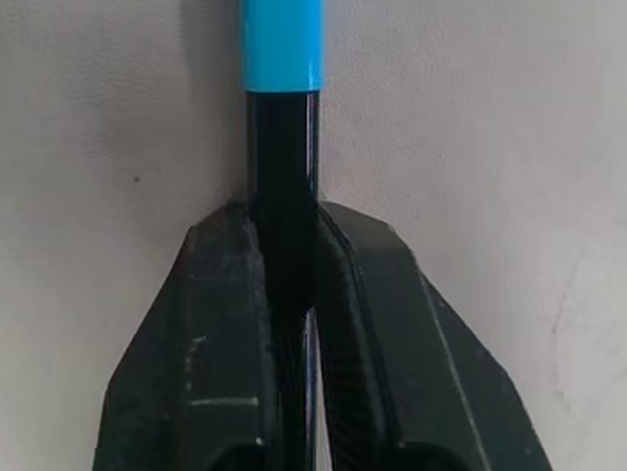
pixel (219,148) z distance from camera	0.10 m
pixel (185,352) depth (from camera)	0.06 m
estimated depth of the pen @ (283,50)	0.09 m
